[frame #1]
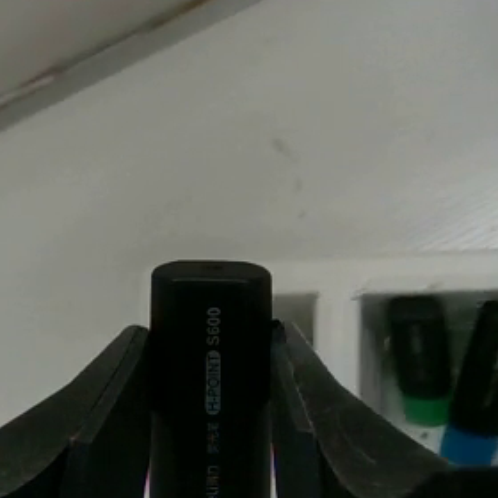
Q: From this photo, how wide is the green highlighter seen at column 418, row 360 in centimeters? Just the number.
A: 2.3
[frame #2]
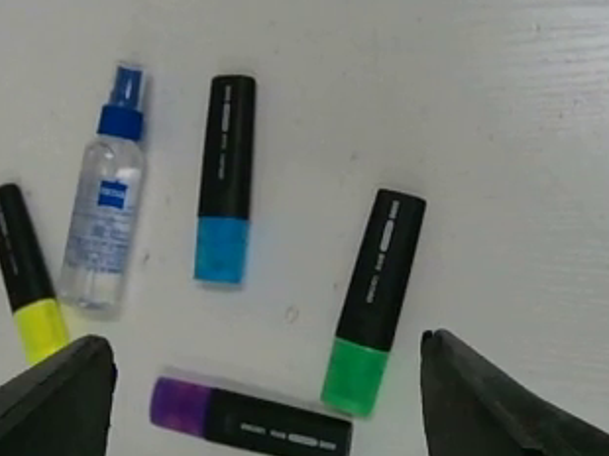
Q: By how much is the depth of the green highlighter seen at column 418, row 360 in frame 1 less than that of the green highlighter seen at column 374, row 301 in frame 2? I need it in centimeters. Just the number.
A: 5.6
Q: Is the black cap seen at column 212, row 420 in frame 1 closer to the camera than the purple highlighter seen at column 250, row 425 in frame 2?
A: yes
